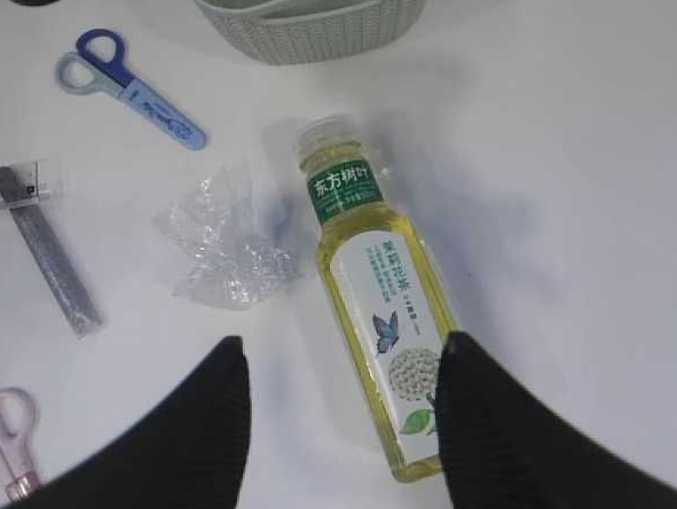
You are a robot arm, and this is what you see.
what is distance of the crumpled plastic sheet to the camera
Close to 37.3 centimetres.

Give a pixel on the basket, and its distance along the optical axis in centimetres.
[309, 13], 30.4 centimetres

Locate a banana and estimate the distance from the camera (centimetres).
I can't answer that: there isn't a banana in the photo.

